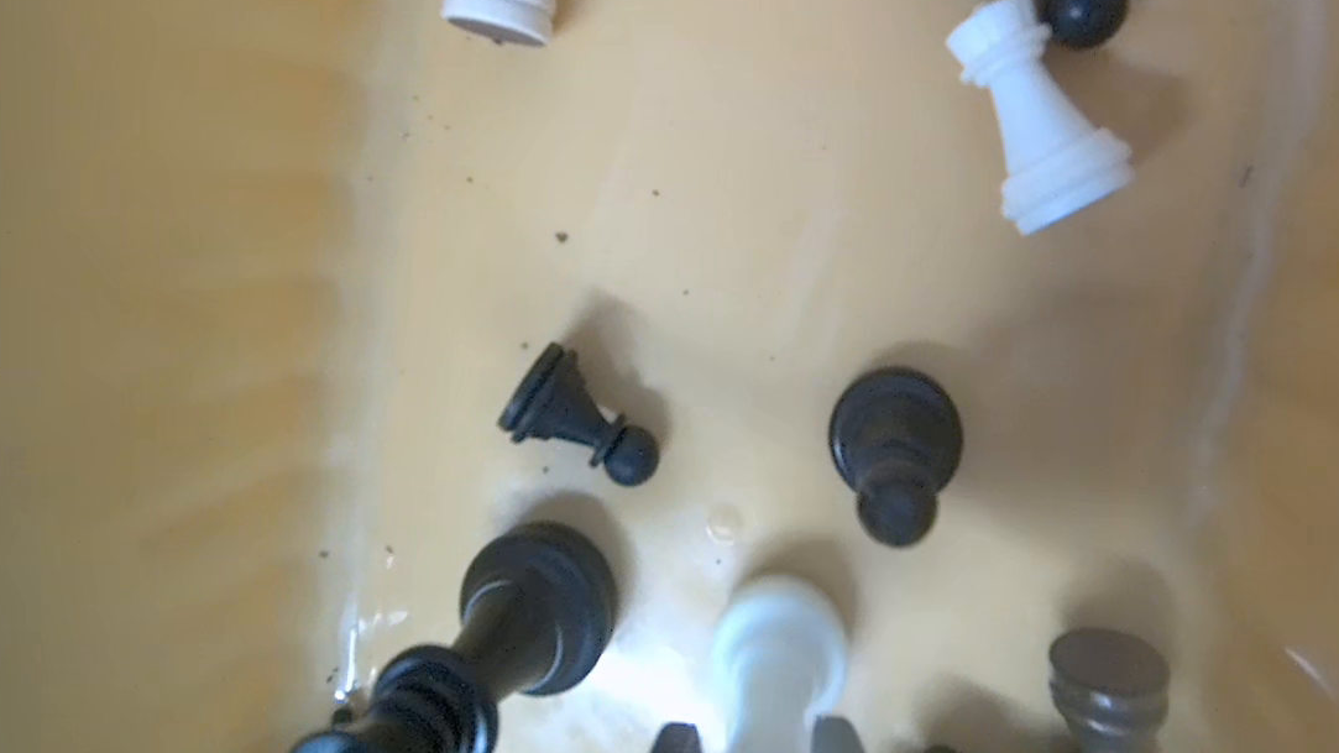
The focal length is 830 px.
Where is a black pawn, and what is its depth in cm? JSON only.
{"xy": [553, 407], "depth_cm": 12.6}
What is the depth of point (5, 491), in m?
0.095
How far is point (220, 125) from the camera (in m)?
0.111
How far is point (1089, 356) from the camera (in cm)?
12.3
